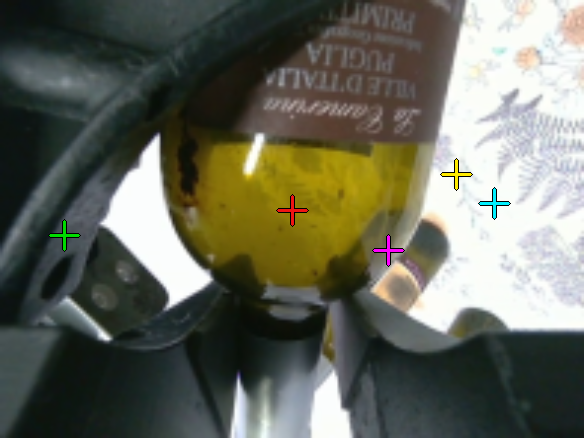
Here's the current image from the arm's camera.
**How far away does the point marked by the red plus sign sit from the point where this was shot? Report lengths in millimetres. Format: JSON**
{"result_mm": 80}

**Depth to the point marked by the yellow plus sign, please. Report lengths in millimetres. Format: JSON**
{"result_mm": 398}

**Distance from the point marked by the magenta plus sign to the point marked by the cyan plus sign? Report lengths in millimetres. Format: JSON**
{"result_mm": 354}

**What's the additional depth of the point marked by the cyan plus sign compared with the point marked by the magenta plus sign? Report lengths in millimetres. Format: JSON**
{"result_mm": 294}

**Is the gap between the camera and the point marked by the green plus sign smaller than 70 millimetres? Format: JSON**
{"result": true}

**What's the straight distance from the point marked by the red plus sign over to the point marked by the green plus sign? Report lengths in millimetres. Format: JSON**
{"result_mm": 44}

